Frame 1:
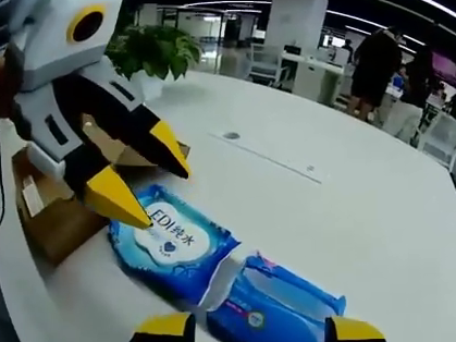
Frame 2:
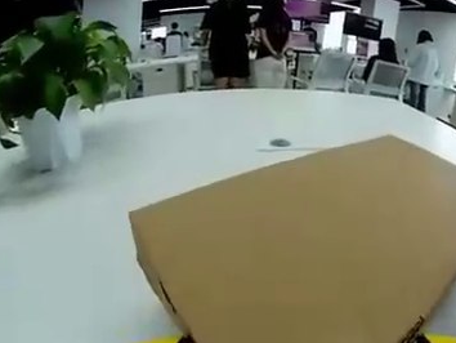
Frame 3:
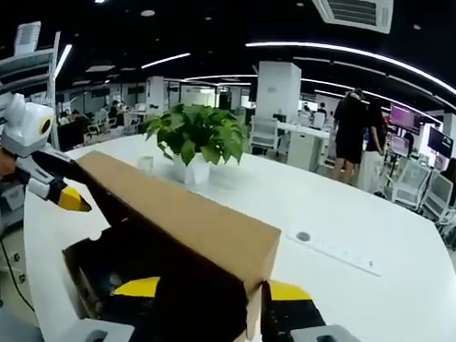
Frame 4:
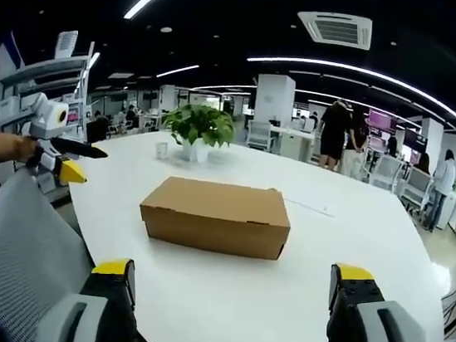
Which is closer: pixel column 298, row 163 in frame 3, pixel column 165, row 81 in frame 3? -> pixel column 298, row 163 in frame 3
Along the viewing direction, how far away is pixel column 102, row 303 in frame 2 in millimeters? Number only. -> 210
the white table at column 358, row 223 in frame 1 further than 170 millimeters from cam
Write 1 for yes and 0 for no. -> 1
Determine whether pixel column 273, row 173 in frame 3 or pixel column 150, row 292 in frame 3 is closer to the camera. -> pixel column 150, row 292 in frame 3
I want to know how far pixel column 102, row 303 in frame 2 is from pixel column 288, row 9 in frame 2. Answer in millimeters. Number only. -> 3462
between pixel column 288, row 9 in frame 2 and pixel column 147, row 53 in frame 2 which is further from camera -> pixel column 147, row 53 in frame 2
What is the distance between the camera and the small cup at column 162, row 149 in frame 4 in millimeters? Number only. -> 908
